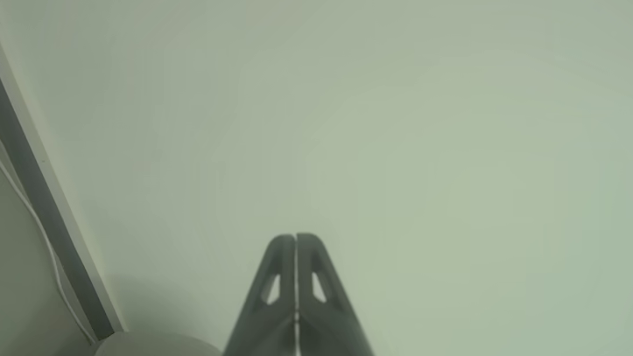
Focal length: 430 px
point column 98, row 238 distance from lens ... 76.2 cm
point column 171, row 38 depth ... 59.7 cm
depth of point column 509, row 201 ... 69.6 cm
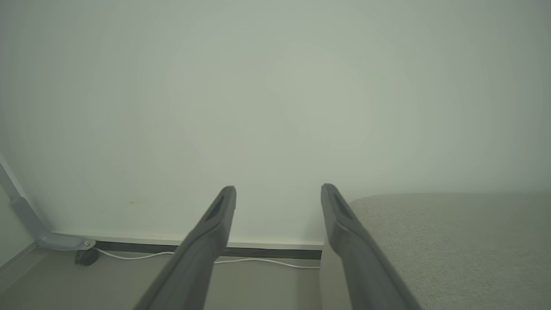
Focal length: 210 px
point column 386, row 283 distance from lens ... 5.9 cm
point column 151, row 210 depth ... 66.0 cm
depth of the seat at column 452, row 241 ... 28.1 cm
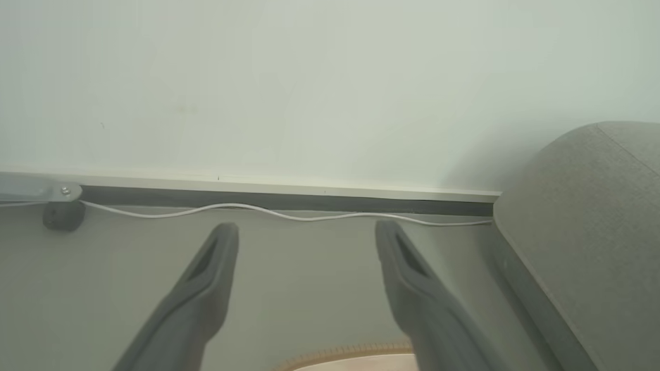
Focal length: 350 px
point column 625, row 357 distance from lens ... 41.0 cm
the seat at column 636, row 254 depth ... 41.7 cm
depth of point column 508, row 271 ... 63.6 cm
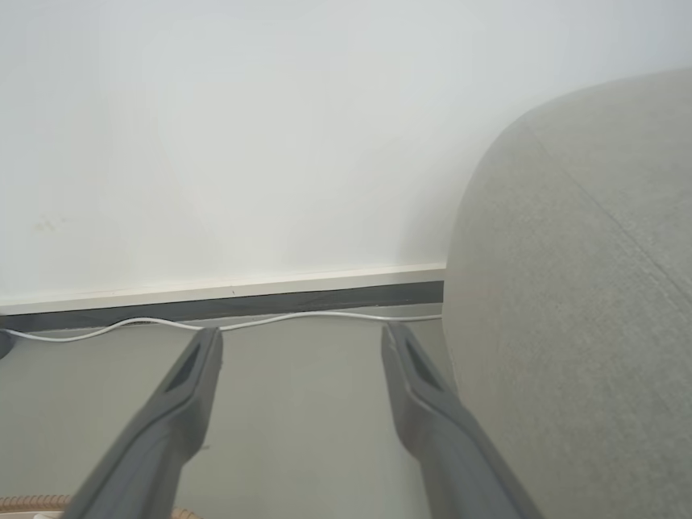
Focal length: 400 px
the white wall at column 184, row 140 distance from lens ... 48.3 cm
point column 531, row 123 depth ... 31.6 cm
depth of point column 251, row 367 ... 56.5 cm
